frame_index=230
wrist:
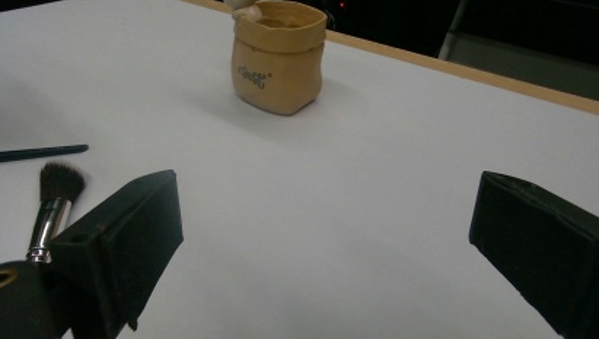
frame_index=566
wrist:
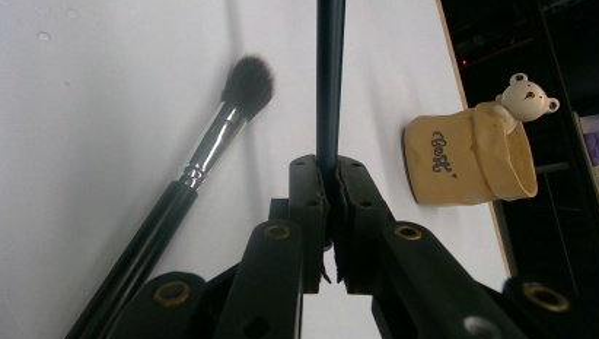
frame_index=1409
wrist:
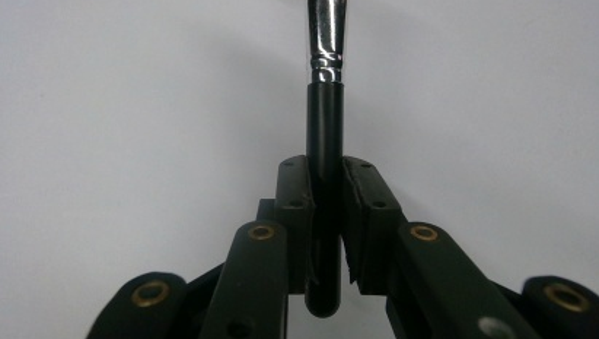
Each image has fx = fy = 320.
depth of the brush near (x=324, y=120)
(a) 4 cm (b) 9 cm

b

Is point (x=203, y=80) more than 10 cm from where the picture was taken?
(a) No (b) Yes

b

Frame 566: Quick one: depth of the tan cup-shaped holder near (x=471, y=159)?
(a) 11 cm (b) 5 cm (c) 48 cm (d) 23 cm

d

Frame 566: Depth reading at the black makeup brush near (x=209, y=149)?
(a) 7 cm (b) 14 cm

b

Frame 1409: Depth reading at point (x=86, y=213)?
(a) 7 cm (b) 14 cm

b

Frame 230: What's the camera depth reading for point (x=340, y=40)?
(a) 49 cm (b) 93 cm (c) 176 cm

a

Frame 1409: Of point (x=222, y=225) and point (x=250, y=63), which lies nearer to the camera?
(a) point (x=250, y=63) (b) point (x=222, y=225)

b

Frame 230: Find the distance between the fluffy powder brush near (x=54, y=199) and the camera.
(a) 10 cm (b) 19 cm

b

